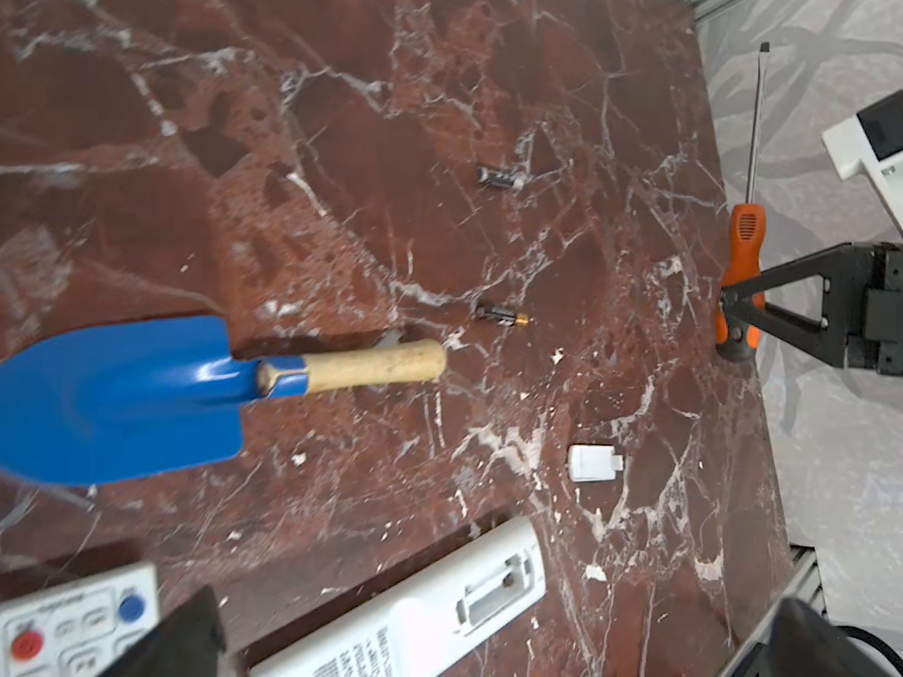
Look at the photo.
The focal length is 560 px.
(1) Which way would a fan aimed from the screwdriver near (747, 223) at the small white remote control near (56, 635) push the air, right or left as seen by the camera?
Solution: left
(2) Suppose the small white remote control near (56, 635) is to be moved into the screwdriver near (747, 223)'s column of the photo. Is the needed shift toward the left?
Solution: no
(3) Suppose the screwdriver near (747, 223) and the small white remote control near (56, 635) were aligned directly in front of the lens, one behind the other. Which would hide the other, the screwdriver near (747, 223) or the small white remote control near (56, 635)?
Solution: the small white remote control
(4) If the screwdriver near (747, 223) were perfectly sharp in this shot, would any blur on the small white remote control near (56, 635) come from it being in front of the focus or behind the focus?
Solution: in front of the focus
